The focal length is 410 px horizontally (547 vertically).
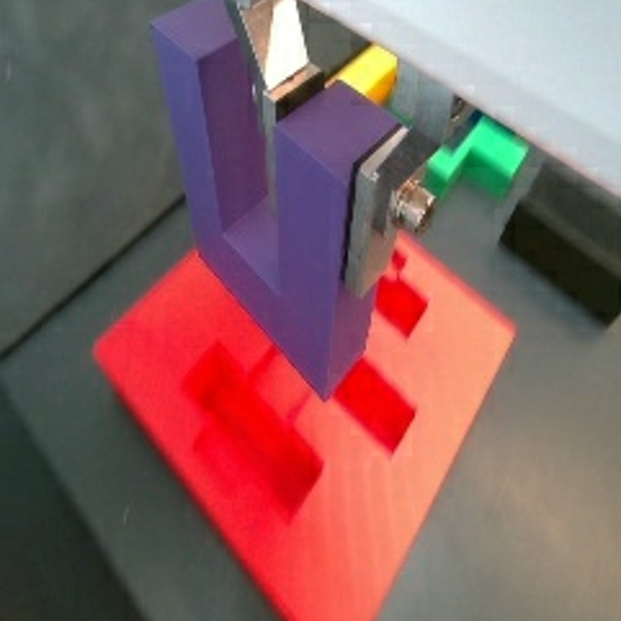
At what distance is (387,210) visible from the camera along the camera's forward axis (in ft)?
0.389

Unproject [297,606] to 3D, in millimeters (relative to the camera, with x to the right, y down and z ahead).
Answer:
(-7, 126, 226)

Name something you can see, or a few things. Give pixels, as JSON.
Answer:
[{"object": "board", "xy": [315, 485]}]

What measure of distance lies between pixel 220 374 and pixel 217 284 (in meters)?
0.054

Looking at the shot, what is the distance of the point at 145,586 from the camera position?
269mm

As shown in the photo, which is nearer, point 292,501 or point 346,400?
point 292,501

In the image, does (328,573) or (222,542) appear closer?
(328,573)

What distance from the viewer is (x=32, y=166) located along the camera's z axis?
0.336 m

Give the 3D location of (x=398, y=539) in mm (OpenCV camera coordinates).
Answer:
(53, 105, 246)

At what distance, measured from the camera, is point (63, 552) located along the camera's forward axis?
9.29 inches

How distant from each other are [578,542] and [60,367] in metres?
0.425

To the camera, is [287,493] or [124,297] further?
[124,297]

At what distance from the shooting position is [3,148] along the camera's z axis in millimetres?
324

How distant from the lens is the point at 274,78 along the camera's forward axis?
0.128 metres

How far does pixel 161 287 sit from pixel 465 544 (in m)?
0.272

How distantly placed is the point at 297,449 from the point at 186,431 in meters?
0.080

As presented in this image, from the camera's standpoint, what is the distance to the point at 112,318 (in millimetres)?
358

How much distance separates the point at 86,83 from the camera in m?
0.359
